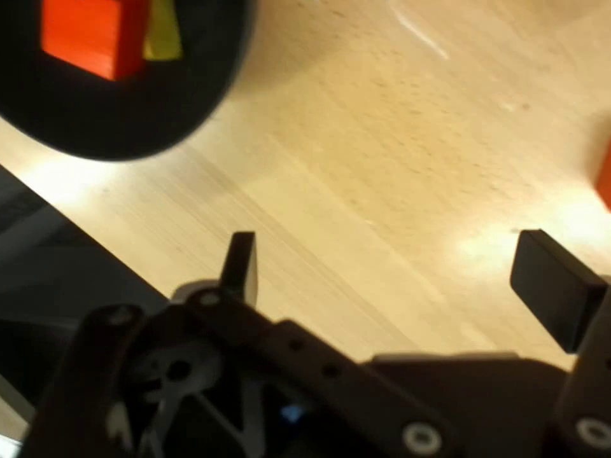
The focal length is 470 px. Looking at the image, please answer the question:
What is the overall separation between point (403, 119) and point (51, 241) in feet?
5.07

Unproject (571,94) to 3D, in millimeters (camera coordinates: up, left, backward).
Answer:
(67, -133, -233)

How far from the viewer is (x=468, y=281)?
0.30 meters

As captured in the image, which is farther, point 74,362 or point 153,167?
point 153,167

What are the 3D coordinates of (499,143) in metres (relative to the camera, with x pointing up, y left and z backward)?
(0.047, -0.106, -0.253)

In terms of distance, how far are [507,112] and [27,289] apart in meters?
1.39

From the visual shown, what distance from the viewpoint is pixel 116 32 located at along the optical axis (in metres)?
0.21

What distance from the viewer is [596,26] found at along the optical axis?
217 millimetres

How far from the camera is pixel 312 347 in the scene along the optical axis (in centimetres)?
8.8

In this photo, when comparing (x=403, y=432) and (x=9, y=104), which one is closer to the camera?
(x=403, y=432)

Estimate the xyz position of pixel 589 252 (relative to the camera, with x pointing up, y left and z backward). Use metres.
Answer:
(-0.014, -0.166, -0.271)

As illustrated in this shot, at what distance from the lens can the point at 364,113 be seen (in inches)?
10.39

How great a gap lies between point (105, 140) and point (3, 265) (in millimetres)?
967

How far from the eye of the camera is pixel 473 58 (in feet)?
0.78

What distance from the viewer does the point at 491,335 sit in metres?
0.32

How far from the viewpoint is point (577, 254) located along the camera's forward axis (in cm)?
27.3

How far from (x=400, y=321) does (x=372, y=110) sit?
0.15m

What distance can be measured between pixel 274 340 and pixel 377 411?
2.7 cm

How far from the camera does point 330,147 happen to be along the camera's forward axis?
279mm

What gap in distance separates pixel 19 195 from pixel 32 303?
498 mm

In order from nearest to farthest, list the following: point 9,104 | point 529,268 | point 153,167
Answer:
1. point 529,268
2. point 9,104
3. point 153,167

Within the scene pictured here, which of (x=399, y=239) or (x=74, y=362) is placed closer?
(x=74, y=362)

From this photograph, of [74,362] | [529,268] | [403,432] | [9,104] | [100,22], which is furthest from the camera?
[9,104]
